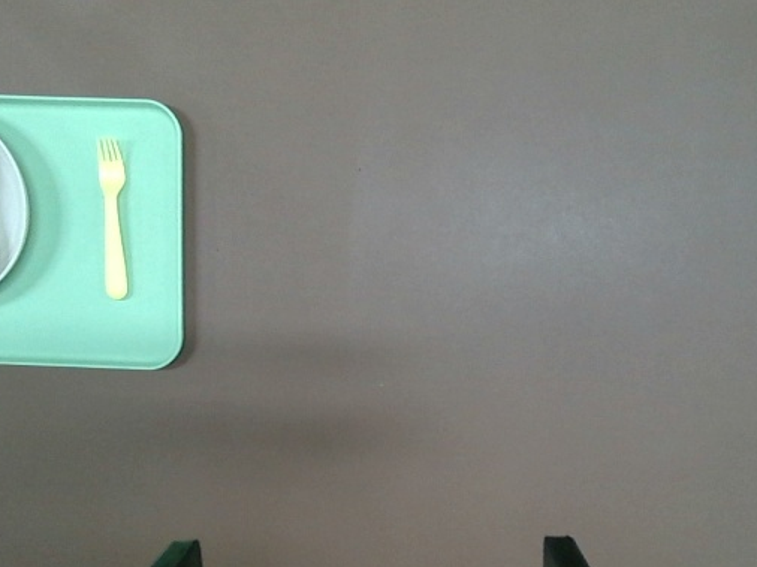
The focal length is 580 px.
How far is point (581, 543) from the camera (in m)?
0.601
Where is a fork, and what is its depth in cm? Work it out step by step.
Pixel: (106, 147)
Edges: (109, 137), (119, 297)
Span in the image = √((119 − 109)² + (297 − 137)²) = 160 px
True span ≈ 15.8 cm
Depth = focal length × true span / span in the image = 580 × 15.8 / 160 = 57.3 cm
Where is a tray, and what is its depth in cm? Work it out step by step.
Pixel: (51, 314)
Edges: (56, 97), (56, 365)
Span in the image = 365 − 97 = 268 px
True span ≈ 26.8 cm
Depth = focal length × true span / span in the image = 580 × 26.8 / 268 = 58.0 cm
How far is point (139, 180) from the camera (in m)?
0.572
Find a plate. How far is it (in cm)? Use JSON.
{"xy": [0, 187], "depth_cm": 57.5}
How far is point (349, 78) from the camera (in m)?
0.560
